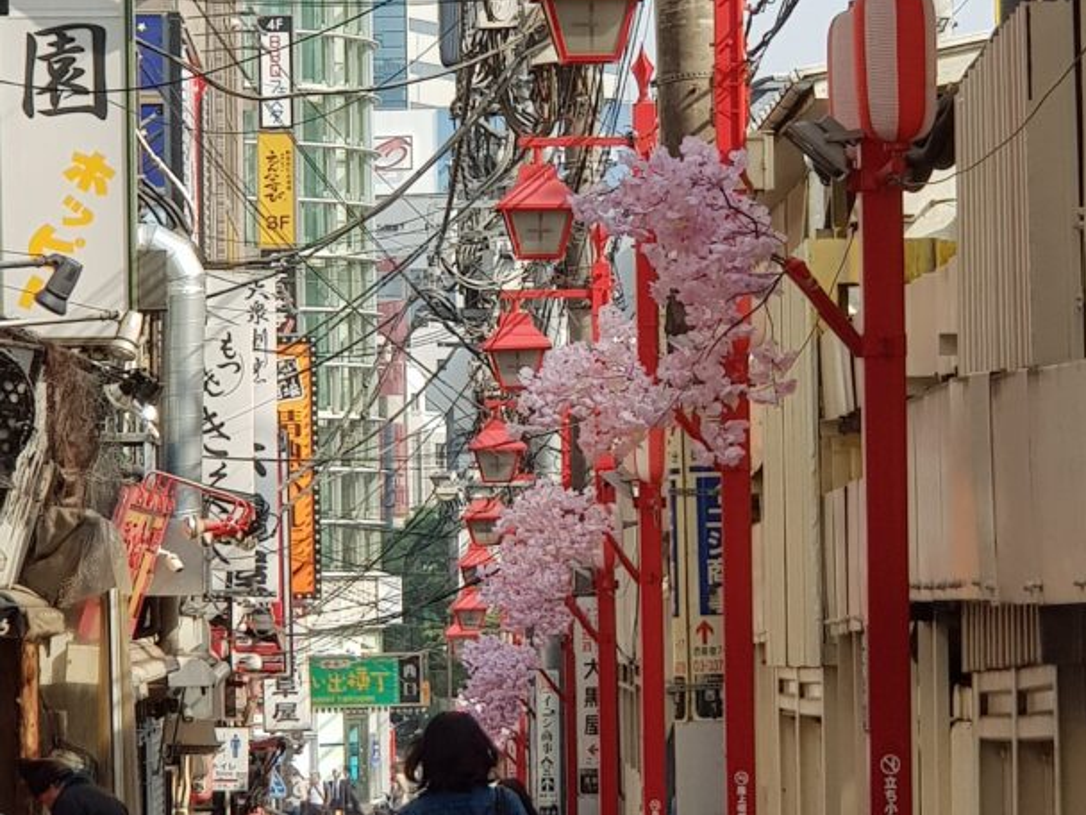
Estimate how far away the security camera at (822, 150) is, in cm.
1349.2
